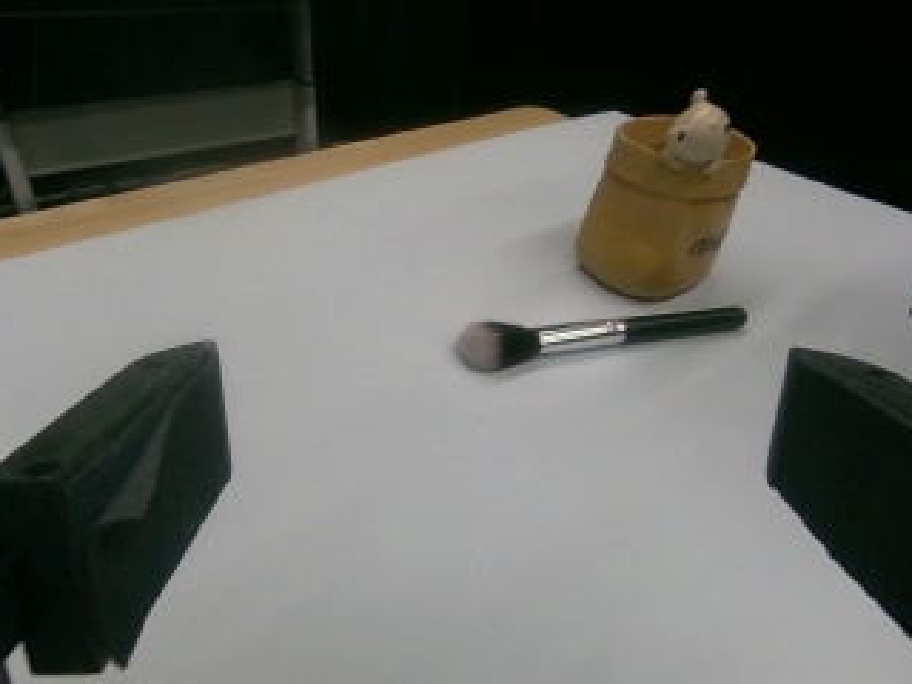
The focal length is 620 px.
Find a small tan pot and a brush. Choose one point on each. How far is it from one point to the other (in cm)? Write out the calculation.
Small tan pot: at (659, 209), depth ≈ 30.7 cm
Brush: at (497, 346), depth ≈ 27.4 cm
Offset across the image ≈ 10.8 cm
Depth offset = 30.7 - 27.4 = 3.3 cm
Total distance = √(offset across the image² + depth offset²) = √(10.8² + 3.3²) = 11.3 cm
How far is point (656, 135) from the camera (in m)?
0.35
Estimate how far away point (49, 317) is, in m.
0.29
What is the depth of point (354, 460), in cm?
23.5
